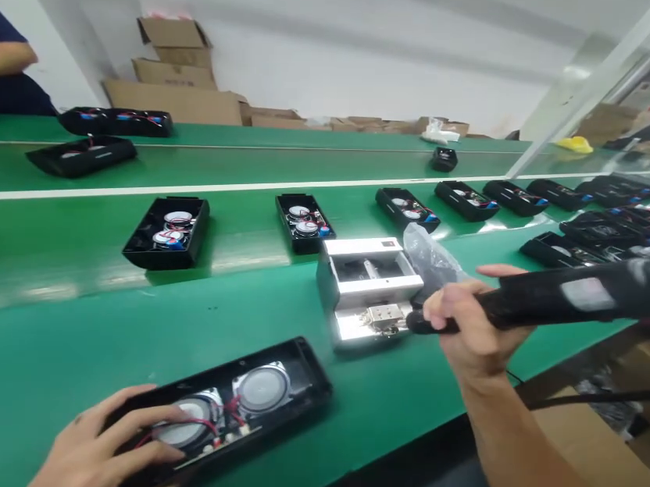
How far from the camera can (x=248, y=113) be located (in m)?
2.44

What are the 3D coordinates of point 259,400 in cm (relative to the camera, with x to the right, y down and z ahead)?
(-7.4, 23.9, 28.2)

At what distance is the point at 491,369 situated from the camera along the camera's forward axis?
17.5 cm

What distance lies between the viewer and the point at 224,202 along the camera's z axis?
0.72m

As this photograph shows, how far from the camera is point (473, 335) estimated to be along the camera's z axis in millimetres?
164

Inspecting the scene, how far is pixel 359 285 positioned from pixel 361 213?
18.63 inches

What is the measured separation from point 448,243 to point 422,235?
0.54 m

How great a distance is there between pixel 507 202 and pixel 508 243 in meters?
0.24

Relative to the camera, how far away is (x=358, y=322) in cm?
34.2

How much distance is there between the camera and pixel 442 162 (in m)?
1.05

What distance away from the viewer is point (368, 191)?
2.524 ft

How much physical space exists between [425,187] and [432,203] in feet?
0.27

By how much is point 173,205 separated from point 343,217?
0.42 m

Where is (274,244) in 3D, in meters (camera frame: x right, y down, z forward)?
(-0.115, 0.006, 0.591)

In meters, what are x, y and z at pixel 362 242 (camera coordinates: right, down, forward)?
(0.061, -0.001, 0.387)

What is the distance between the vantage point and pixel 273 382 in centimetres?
29.6

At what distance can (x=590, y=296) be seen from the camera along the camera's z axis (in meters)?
0.11

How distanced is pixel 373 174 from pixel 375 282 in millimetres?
1008
